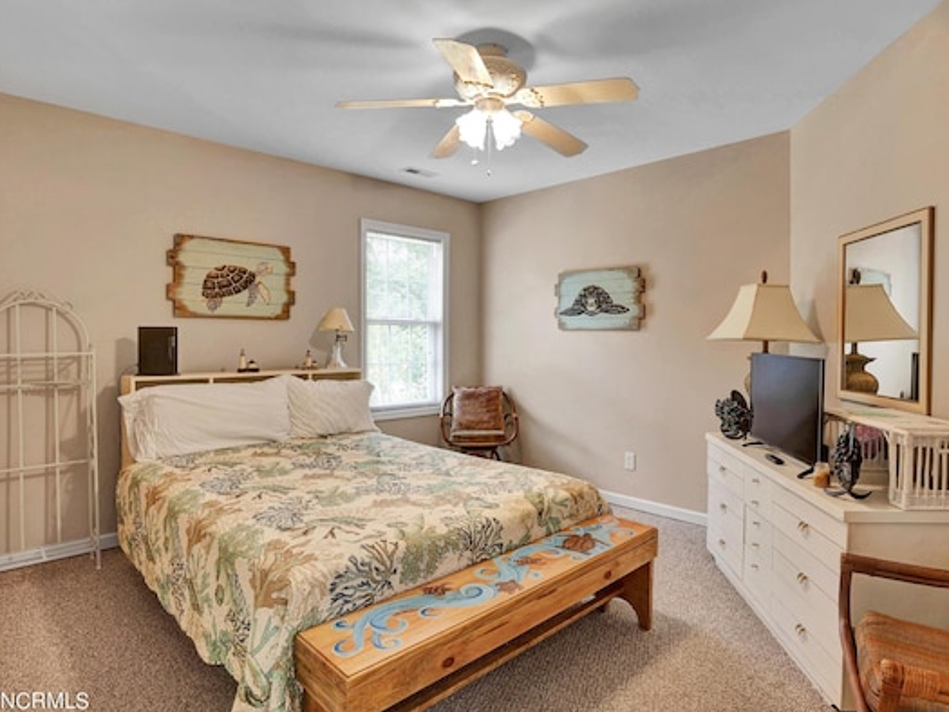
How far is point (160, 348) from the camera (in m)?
3.326
